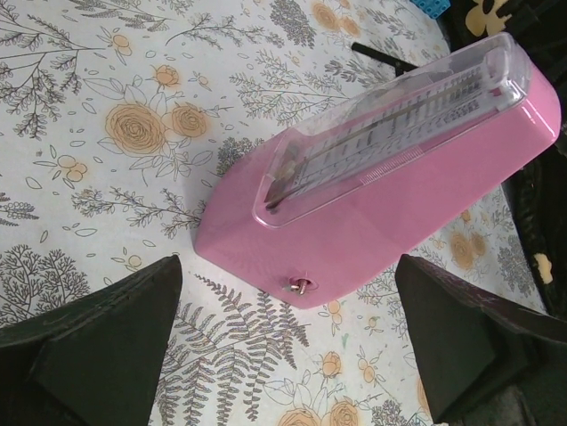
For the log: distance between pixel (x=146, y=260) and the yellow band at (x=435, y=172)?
No yellow band in view, so I can't say.
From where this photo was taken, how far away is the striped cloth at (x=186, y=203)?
I can't spot any striped cloth.
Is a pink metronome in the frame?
yes
